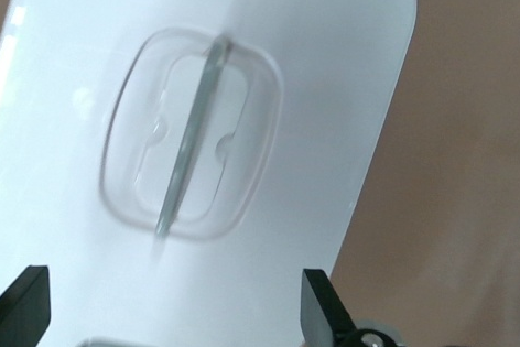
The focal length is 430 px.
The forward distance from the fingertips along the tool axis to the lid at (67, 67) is 8.9 cm.
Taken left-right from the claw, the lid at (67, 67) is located 6.8 cm left.
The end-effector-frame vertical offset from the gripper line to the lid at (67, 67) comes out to 8.3 cm up.
